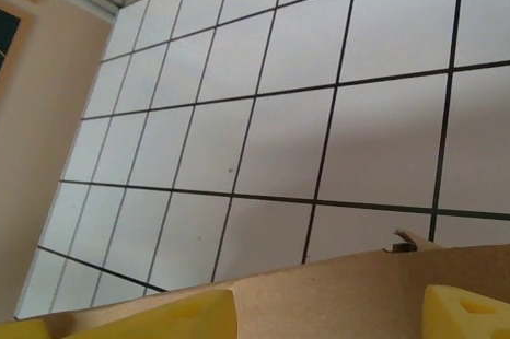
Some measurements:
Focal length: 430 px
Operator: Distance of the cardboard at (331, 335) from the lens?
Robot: Around 4.8 in.
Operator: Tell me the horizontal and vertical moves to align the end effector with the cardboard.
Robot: Adjust 0.0 in to the right and 1.2 in down.
